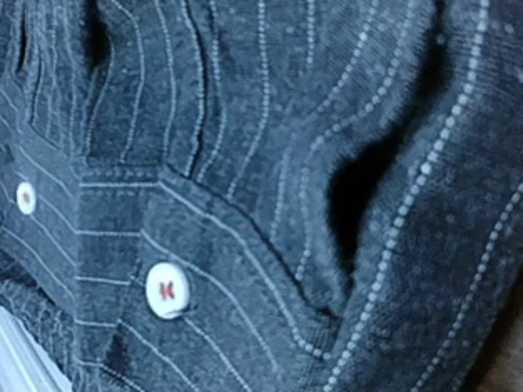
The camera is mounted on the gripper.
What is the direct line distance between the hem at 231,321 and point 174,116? approx. 42 mm
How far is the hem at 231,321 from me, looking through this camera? approx. 100 mm
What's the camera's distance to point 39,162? approx. 179 mm
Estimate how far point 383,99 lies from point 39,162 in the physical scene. approx. 140 mm
